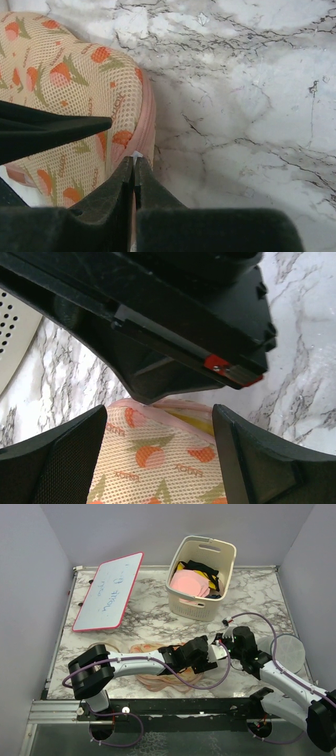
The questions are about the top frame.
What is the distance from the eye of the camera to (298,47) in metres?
0.184

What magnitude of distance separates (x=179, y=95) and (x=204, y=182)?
76 millimetres

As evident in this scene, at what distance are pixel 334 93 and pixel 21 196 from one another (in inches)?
14.57

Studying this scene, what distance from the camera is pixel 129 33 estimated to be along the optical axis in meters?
0.255

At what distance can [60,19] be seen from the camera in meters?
0.306

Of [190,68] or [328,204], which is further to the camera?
[190,68]

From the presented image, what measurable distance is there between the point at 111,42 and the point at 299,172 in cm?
20.5

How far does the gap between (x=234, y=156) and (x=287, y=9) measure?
0.361 ft

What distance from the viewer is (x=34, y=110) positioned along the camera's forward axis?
0.137m

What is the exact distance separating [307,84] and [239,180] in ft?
0.268

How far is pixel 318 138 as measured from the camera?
0.178 meters

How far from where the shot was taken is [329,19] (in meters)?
0.176

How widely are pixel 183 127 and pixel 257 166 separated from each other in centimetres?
6.6

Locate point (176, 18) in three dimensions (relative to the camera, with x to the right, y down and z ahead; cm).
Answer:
(0.7, -9.3, 22.9)

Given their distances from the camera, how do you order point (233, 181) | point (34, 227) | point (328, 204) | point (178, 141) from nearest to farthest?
1. point (34, 227)
2. point (328, 204)
3. point (233, 181)
4. point (178, 141)

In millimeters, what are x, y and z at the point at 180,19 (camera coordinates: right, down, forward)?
(10, -92, 228)

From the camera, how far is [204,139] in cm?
21.6

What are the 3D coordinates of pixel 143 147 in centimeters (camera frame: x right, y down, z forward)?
(-1.6, 1.4, 16.1)

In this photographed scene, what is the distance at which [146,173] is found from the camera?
11.2cm

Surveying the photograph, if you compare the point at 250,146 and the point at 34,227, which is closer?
the point at 34,227

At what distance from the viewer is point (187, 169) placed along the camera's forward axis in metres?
0.224

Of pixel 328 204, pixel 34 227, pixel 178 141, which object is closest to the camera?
pixel 34 227

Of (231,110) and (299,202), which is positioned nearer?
(299,202)
